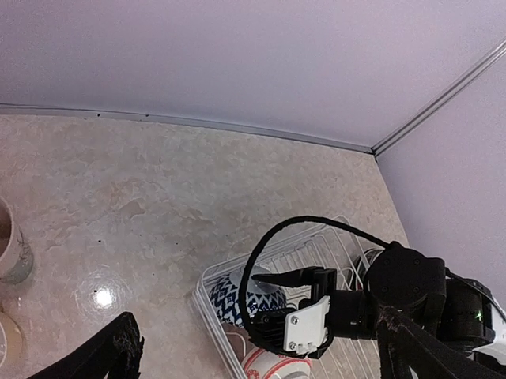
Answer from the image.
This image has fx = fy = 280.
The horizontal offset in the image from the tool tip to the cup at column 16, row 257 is 10.6 inches left.
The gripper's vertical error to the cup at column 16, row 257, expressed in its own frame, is 3.2 inches down.
